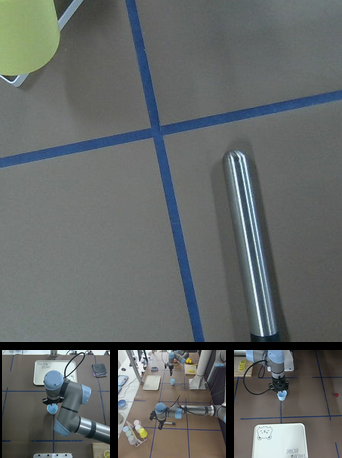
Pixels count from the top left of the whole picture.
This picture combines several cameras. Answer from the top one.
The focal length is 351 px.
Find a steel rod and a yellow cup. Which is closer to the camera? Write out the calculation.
Steel rod: pixel (248, 245), depth ≈ 33.4 cm
Yellow cup: pixel (2, 20), depth ≈ 22.3 cm
Comparison: 22.3 < 33.4
Answer: yellow cup
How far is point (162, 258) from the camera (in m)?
0.348
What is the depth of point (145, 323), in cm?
34.6
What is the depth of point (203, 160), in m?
0.352
